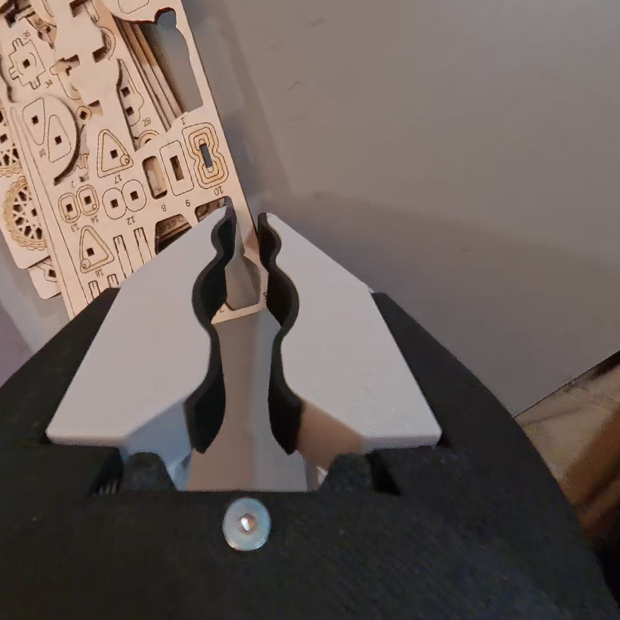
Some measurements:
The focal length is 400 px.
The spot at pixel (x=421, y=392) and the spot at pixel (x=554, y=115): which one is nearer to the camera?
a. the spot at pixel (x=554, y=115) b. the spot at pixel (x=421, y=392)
b.

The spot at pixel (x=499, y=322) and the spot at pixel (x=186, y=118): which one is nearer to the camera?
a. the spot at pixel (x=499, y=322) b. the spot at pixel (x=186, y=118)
b.

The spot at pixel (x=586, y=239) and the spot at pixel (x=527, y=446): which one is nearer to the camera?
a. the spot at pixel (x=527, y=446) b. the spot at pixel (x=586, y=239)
a.

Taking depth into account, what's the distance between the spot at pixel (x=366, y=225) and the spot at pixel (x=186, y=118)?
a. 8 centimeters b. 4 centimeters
a.

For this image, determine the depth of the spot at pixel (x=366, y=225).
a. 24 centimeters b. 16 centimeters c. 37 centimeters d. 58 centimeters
b.

